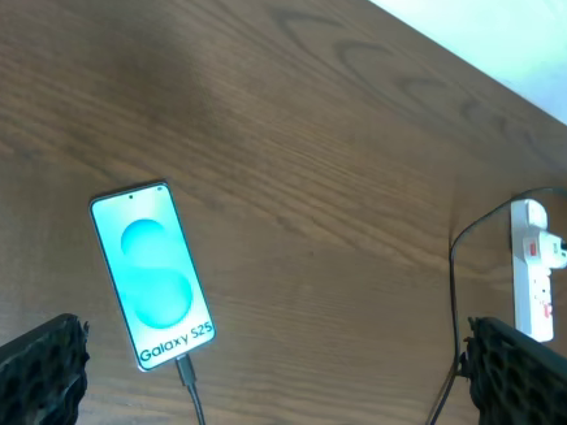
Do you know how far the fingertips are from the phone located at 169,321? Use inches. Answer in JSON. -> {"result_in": 11.2}
